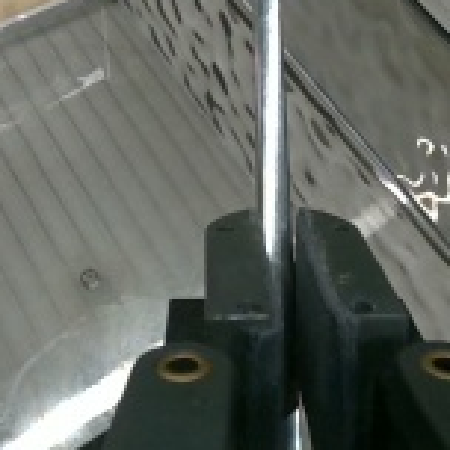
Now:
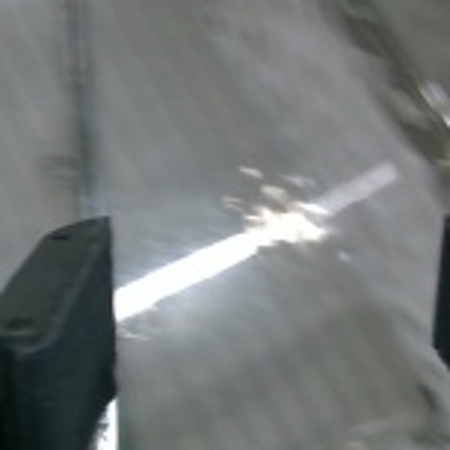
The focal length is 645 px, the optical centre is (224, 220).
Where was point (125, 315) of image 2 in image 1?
hidden
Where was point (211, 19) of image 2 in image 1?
[215, 121]
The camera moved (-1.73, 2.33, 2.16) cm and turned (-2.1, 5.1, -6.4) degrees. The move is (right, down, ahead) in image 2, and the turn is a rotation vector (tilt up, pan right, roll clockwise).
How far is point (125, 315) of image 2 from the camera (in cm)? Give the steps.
Match in image 1: hidden, so can't triangulate
Depth by eye ≈ 19.2 cm
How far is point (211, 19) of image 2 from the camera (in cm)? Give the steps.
Match in image 1: (215, 121)
Lens distortion: small
With the camera's turn undone = (215, 121) rotated by (2.1, -5.1, 6.4) degrees = (170, 93)
Disparity in y = 93 − 19 = 74 px
Pixels from centre = 93 − 220 = -127 px
Depth = (focal length × move down − pixels from centre × move ahead) ÷ disparity = (645 × 2.33 − (-127) × 2.16) ÷ 74 = (1502.85 − (-274.32)) ÷ 74 = 1777.17 ÷ 74 = 24.0 cm
